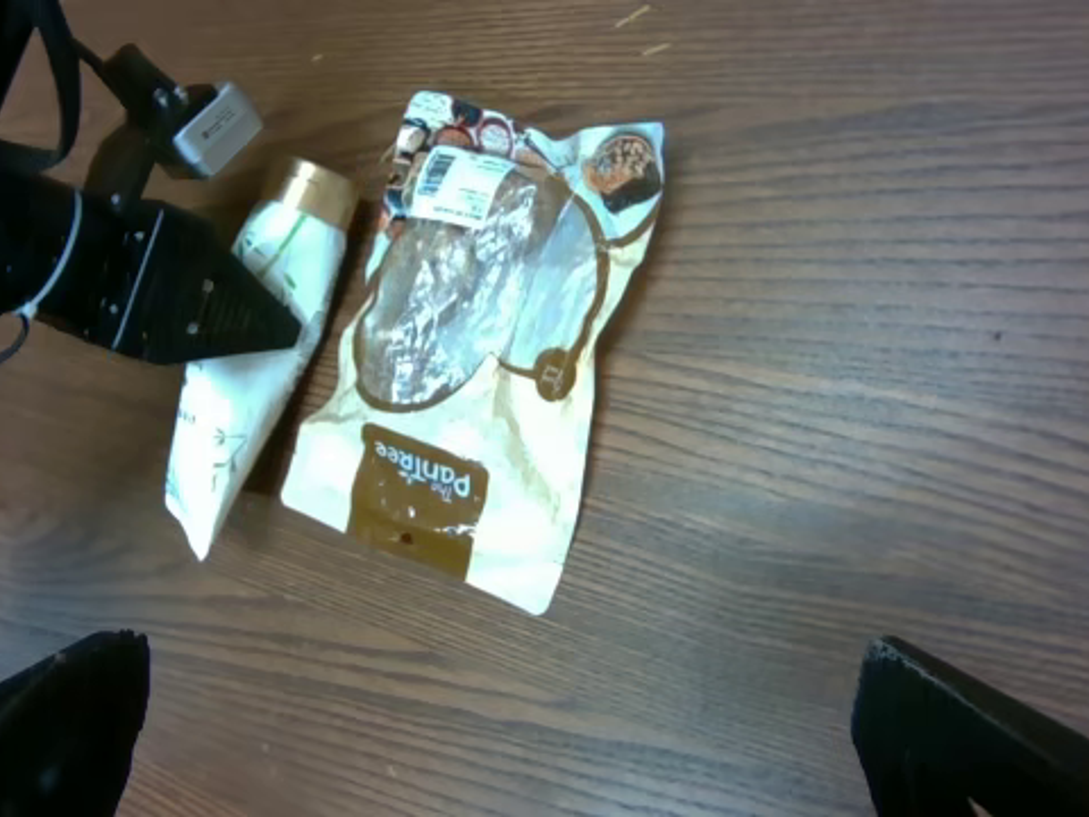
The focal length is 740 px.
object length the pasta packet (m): 0.219
